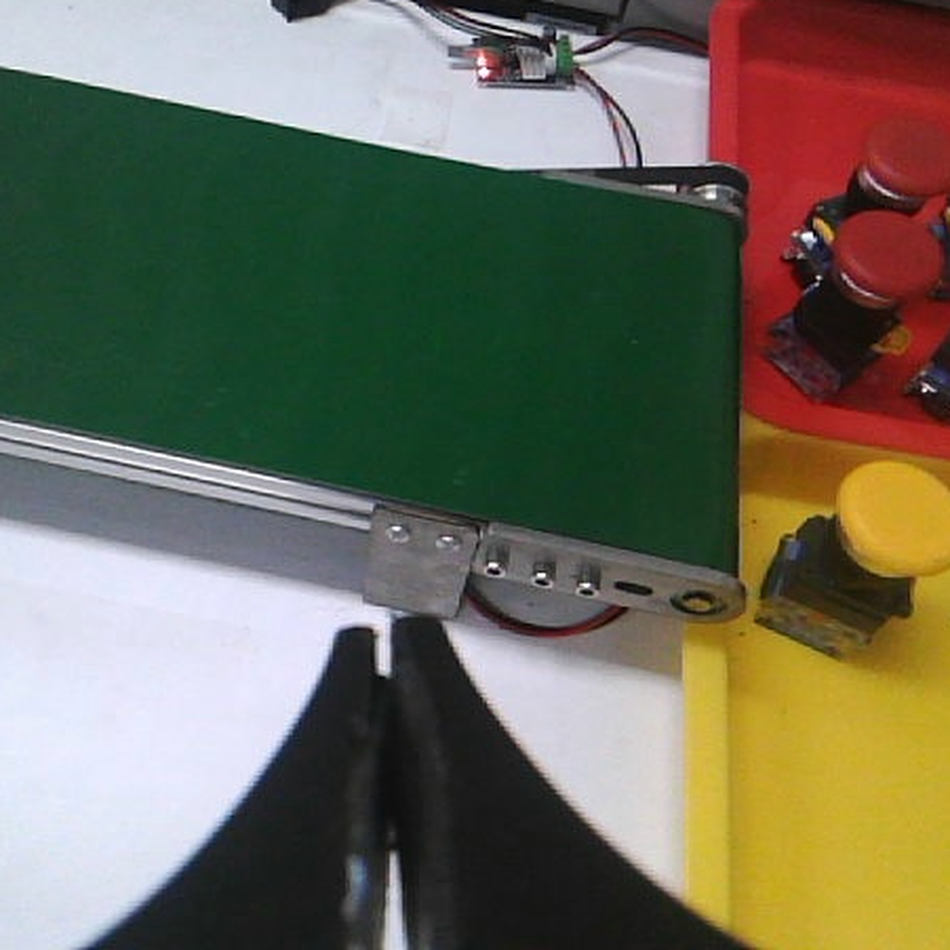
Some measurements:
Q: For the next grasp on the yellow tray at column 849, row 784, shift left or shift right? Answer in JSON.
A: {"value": "right"}
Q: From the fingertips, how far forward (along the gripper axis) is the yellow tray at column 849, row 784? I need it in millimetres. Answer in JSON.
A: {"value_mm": 182}
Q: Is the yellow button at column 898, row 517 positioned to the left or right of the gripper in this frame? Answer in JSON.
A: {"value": "right"}
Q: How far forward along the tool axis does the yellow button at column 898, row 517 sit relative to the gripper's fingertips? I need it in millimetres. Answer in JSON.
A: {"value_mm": 184}
